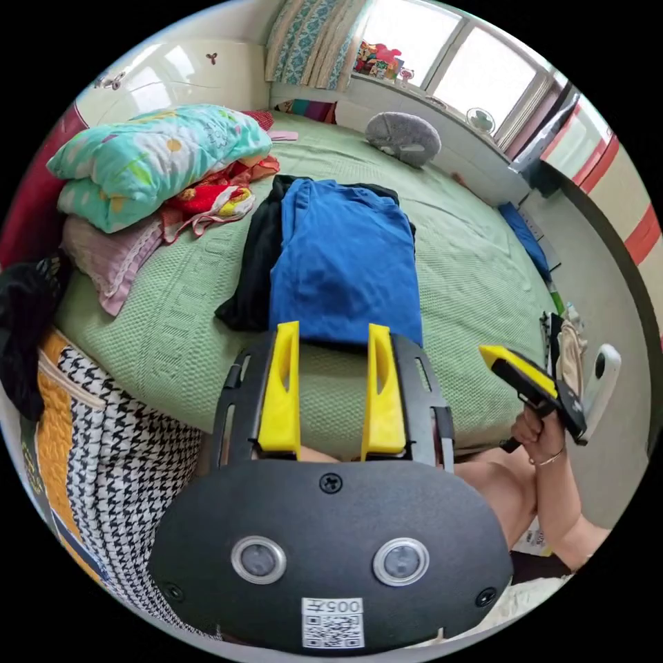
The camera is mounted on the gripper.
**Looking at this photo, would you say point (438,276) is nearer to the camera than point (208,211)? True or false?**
False

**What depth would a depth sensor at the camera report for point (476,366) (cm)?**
31.4 centimetres

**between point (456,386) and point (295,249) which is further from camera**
Point (456,386)

